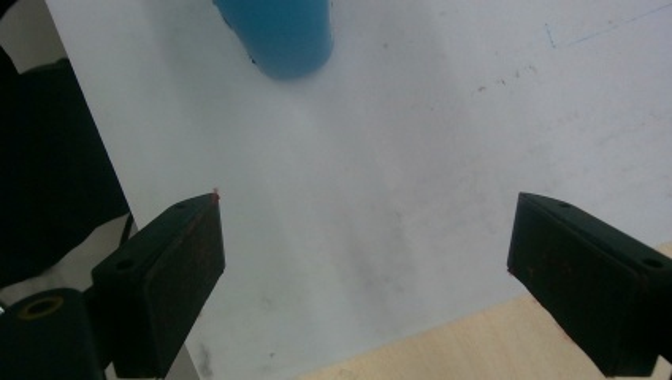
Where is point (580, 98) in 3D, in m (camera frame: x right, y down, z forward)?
(0.211, -0.078, 0.295)

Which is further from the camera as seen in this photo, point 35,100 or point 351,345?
point 35,100

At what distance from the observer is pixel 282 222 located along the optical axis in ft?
1.039

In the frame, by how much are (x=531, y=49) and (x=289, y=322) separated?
32.5 cm

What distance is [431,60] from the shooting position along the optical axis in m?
0.299

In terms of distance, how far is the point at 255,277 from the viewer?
322mm

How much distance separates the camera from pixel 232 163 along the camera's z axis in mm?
315

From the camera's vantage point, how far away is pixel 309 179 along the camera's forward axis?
0.312 metres

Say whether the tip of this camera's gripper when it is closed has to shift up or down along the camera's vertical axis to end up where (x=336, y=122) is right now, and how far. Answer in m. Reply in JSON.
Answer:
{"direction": "up", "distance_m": 0.066}

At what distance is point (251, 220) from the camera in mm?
318

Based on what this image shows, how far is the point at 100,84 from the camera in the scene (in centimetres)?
31.7

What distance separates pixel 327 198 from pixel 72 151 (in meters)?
0.457

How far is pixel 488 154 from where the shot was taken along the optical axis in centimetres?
30.2

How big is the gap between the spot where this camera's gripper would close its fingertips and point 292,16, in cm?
13.8

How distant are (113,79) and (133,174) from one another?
0.089 metres

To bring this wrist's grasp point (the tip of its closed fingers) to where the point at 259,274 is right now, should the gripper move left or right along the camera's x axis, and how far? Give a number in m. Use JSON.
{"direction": "left", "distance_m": 0.080}

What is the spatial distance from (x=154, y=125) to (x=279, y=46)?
0.534ft

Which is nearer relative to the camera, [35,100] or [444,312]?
[444,312]

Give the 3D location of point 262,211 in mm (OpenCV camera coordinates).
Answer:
(-67, 20, 317)

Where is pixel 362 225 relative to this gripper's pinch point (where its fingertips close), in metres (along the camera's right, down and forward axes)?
(0.015, 0.026, 0.200)

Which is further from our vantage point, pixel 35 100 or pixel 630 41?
pixel 35 100

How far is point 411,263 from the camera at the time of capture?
31.3cm

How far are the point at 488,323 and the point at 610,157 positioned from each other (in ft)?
0.593

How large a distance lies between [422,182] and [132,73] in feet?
0.926

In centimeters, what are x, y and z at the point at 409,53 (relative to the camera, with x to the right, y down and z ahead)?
(6.4, -11.9, 30.0)
